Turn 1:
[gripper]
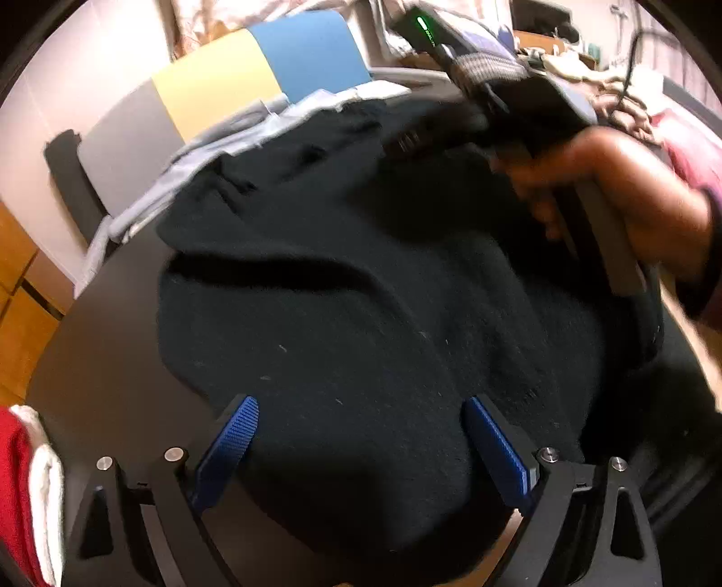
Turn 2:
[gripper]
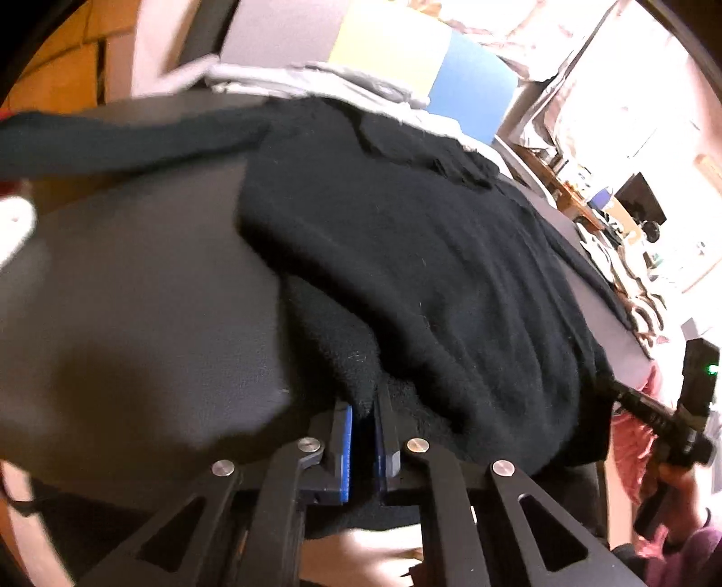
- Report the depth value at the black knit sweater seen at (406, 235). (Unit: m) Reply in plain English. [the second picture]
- Somewhere near 0.208 m.
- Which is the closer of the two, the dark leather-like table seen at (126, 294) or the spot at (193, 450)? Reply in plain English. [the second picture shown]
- Pretty sure it's the spot at (193, 450).
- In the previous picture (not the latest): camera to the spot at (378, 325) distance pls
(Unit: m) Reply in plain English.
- It's roughly 0.134 m from the lens.
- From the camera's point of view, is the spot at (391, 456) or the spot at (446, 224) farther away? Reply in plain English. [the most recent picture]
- I'd go with the spot at (446, 224).
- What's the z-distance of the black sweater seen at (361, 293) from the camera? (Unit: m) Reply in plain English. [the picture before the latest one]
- 0.145 m, roughly.
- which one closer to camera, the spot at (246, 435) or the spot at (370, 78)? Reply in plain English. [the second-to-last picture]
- The nearer one is the spot at (246, 435).
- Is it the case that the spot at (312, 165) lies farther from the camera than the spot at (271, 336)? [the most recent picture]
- Yes.
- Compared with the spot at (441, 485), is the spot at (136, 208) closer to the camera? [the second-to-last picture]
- No.
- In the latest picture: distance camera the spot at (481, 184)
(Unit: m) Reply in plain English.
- That's 0.347 m.
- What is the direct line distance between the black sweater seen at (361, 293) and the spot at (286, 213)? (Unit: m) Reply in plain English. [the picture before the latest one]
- My estimate is 0.118 m.
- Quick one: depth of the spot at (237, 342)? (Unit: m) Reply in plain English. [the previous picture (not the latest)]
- Roughly 0.153 m.
